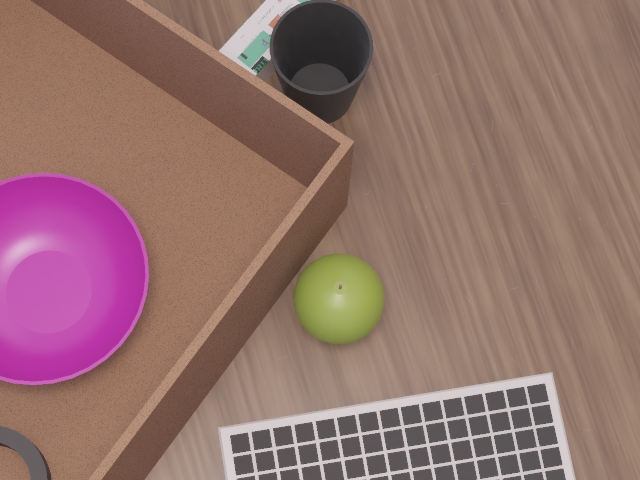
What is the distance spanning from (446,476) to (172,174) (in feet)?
1.23

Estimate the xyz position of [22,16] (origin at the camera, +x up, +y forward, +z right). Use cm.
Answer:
(21.5, 138.1, -28.6)

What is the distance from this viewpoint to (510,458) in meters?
1.25

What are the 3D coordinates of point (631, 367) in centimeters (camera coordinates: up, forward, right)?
(-11.5, 129.6, 28.1)

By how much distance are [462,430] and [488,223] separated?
0.652 ft

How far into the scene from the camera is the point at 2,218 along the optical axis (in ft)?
4.26

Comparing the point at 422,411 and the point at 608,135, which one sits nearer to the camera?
the point at 422,411

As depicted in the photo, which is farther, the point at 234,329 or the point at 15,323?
the point at 15,323

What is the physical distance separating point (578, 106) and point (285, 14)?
0.988 ft

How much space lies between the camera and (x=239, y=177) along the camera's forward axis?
52.67 inches

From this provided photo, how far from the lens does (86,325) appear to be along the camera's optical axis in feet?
4.23

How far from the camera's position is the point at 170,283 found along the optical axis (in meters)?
1.31

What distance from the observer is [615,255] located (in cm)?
132.5

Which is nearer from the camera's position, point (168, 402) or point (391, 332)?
point (168, 402)

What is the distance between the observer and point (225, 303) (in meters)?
1.13

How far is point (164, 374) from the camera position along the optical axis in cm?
128.4

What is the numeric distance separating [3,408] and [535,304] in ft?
1.60

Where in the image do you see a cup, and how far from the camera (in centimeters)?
(321, 56), 135.9 centimeters
